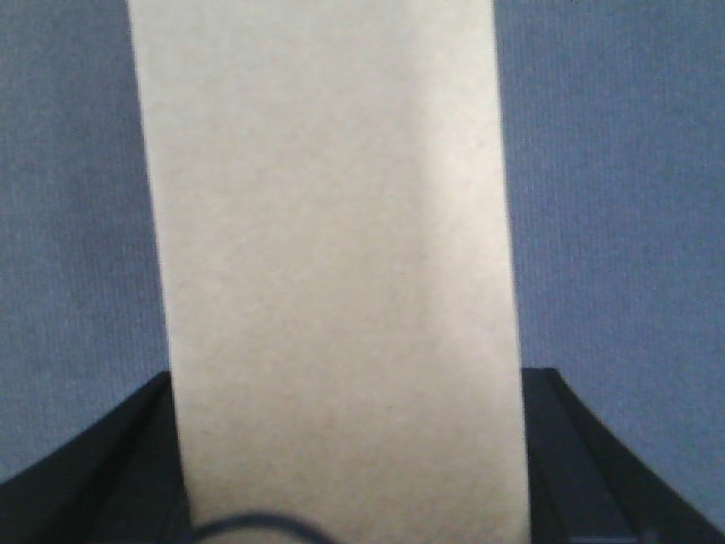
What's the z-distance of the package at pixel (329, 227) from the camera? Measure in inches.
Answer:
3.1 in
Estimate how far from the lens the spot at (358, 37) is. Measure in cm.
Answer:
7.7 cm
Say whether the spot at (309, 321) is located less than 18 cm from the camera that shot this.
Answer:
Yep
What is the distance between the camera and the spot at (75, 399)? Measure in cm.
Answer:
23.9 cm
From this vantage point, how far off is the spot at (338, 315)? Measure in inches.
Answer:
3.1 in
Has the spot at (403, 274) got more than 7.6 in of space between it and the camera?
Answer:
Nope
